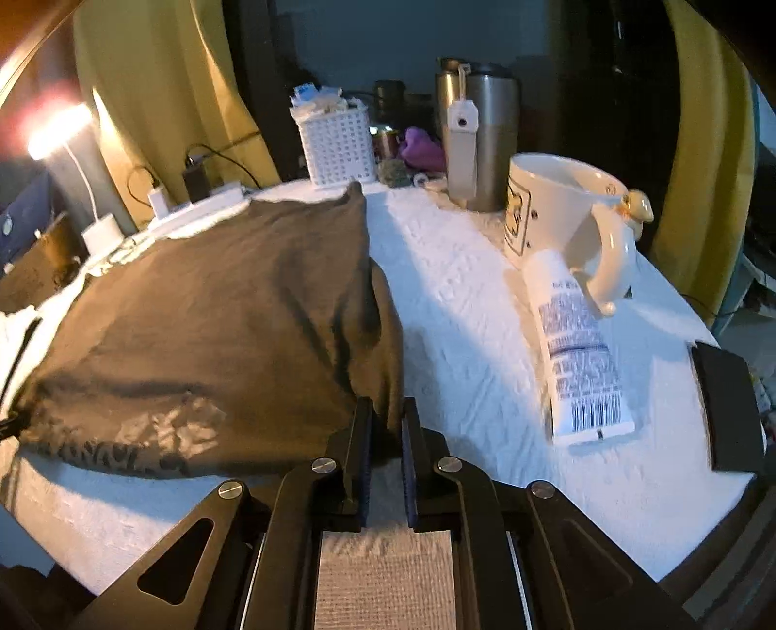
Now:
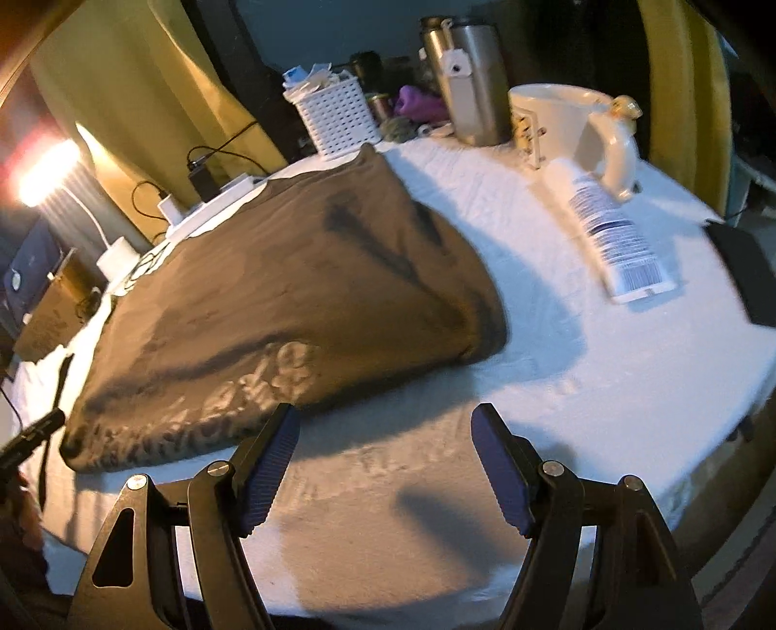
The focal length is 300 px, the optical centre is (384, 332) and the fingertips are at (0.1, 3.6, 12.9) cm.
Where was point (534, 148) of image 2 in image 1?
[521, 232]
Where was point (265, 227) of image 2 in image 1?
[229, 254]
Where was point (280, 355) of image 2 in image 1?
[193, 408]
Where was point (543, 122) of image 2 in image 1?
[537, 205]
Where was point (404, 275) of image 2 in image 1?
[327, 357]
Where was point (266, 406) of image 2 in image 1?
[165, 453]
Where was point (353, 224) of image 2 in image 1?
[301, 282]
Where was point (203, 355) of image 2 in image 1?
[134, 378]
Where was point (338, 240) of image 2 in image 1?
[279, 298]
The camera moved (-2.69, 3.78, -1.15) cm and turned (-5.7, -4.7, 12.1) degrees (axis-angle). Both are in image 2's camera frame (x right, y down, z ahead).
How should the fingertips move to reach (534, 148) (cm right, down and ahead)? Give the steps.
In image 1: (521, 232)
Lens distortion: too large to triangulate
Estimated depth ≈ 19.1 cm
Right of the camera ≈ 12.5 cm
Down from the camera ≈ -15.3 cm
From the fingertips = (right, down, depth) - fingertips = (12.5, -15.3, 19.1) - (0.1, 3.6, 12.9) = (12.4, -18.9, 6.2) cm
Would the fingertips close on that exact spot? no
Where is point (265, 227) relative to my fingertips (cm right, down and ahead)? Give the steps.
In image 1: (229, 254)
Lens distortion: too large to triangulate
Estimated depth ≈ 28.3 cm
Right of the camera ≈ -12.5 cm
Down from the camera ≈ -11.1 cm
From the fingertips = (right, down, depth) - fingertips = (-12.5, -11.1, 28.3) - (0.1, 3.6, 12.9) = (-12.6, -14.7, 15.4) cm
Would the fingertips close on that exact spot? no
